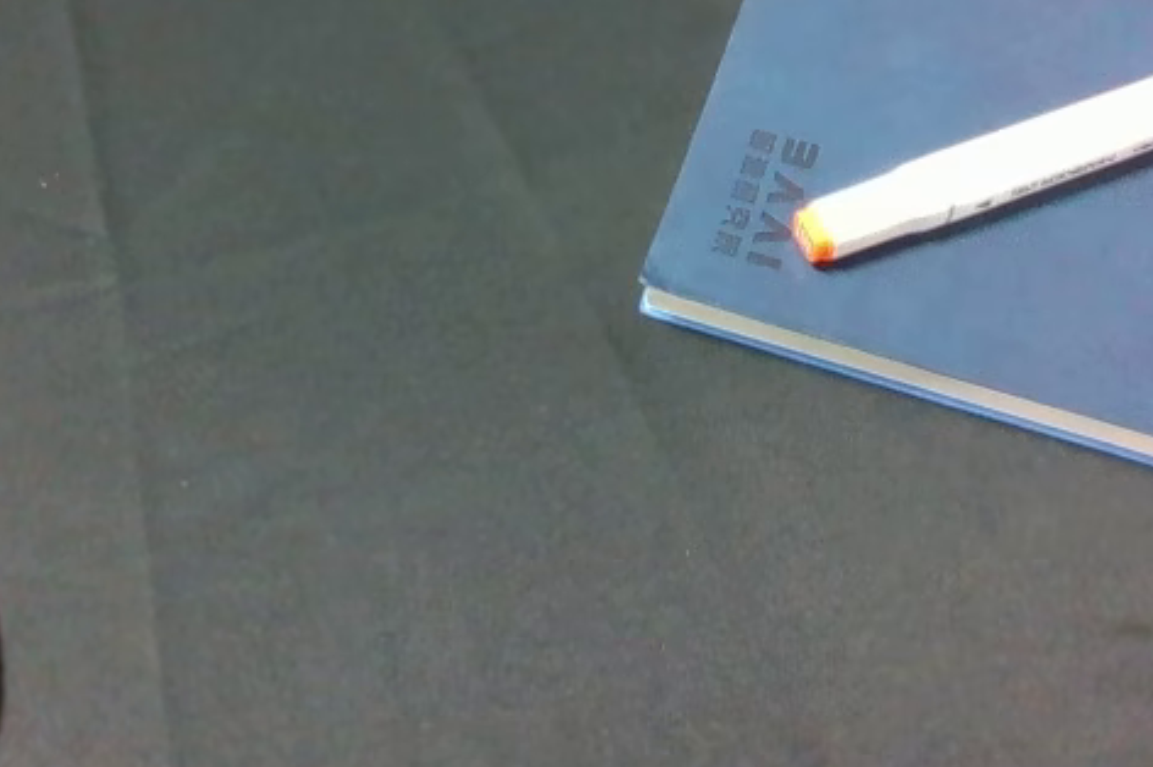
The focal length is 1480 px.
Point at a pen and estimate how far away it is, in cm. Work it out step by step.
Location: (961, 181)
Edges: (1046, 112), (1069, 179)
Apparent span = sqrt((1069 - 1046)**2 + (179 - 112)**2) = 71 px
Actual span ~ 1.9 cm
Depth = focal length * actual span / apparent span = 1480 * 1.9 / 71 = 39.6 cm
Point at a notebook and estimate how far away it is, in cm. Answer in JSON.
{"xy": [1124, 316], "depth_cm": 37.3}
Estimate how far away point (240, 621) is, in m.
0.351
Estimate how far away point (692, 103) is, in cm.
42.7
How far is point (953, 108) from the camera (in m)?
0.401
